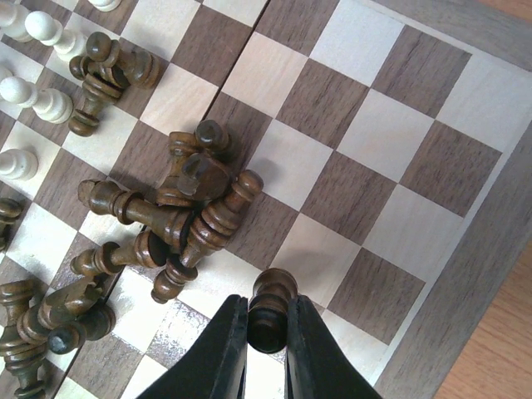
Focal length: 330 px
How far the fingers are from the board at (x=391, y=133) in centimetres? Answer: 8.9
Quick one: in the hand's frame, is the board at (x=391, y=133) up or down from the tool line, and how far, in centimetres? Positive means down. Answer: -3.4
